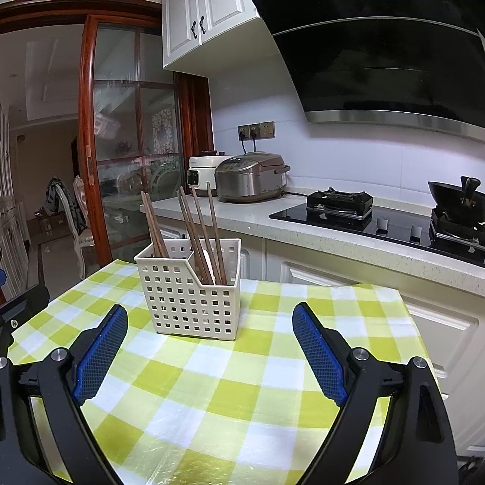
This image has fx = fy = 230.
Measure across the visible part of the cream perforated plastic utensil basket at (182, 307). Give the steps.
Real size ≈ 16.2 cm
Edge pixels: (186, 335), (187, 239)
Apparent size = √((187 − 186)² + (335 − 239)²) = 96 px
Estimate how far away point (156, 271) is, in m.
0.33
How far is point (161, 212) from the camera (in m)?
1.05
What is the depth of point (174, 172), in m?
1.51
